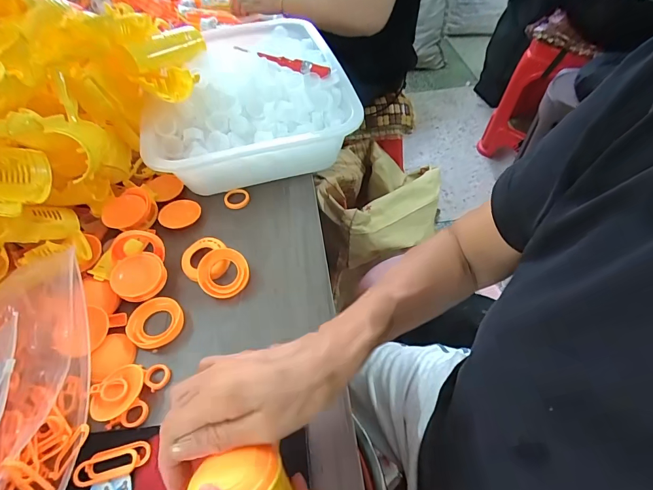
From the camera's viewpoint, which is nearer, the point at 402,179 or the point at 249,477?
the point at 249,477

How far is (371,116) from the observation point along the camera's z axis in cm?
104.1

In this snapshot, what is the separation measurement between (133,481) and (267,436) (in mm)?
188

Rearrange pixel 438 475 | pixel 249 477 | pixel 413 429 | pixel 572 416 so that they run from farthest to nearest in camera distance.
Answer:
pixel 413 429 > pixel 438 475 > pixel 249 477 > pixel 572 416

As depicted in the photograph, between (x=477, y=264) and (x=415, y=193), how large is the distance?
56.2cm

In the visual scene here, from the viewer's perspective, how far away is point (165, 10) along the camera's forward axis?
904 millimetres

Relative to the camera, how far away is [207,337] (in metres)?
0.406

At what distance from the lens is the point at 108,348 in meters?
0.392

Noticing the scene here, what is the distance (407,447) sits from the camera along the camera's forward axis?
452 millimetres

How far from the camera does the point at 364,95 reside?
1.015 metres

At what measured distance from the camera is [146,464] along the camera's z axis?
33.0cm

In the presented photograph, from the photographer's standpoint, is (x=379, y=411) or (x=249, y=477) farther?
(x=379, y=411)

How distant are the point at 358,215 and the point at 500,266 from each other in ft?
1.437

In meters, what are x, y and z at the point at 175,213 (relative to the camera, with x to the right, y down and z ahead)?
(-0.200, -0.041, 0.489)

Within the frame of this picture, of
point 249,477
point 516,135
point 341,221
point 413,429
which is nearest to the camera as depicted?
point 249,477

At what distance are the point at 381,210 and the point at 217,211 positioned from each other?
42.3 centimetres

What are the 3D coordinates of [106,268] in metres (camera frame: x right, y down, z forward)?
(-0.264, 0.028, 0.444)

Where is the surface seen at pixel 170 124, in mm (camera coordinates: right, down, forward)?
(-217, -167, 516)

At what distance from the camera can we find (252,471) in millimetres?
216

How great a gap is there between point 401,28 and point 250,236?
0.713 m

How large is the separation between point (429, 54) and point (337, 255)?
1460mm

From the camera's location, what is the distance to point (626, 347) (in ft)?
0.551

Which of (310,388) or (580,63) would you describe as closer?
(310,388)
